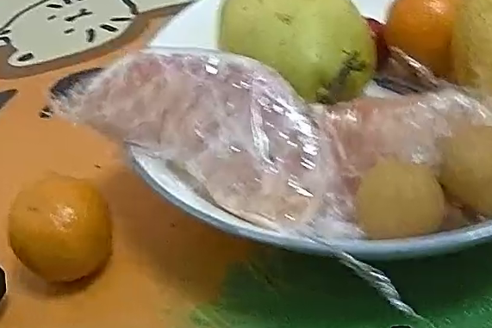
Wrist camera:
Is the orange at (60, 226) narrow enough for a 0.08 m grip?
yes
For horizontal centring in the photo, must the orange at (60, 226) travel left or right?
right
